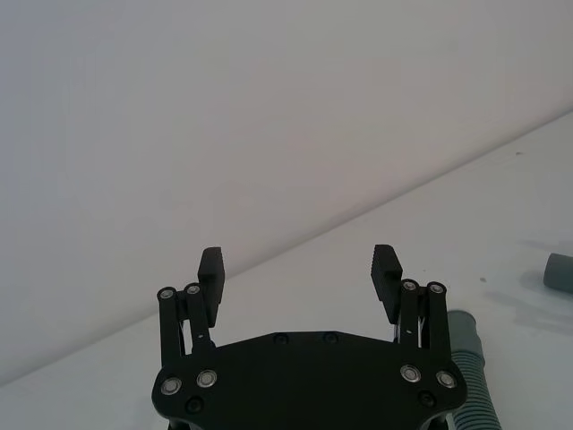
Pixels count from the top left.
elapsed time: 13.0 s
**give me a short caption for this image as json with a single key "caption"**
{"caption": "open black robot gripper above a pale surface by a blank wall"}

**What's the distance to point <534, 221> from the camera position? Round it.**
0.37 m

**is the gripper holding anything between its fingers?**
no, it's empty

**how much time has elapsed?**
13.0 seconds have elapsed.

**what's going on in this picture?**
a black two-fingered gripper is held open over a pale surface next to a plain wall, with a grey-green ribbed hose and a dark cylindrical end off to the right.

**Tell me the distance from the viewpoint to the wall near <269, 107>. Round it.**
0.37 m

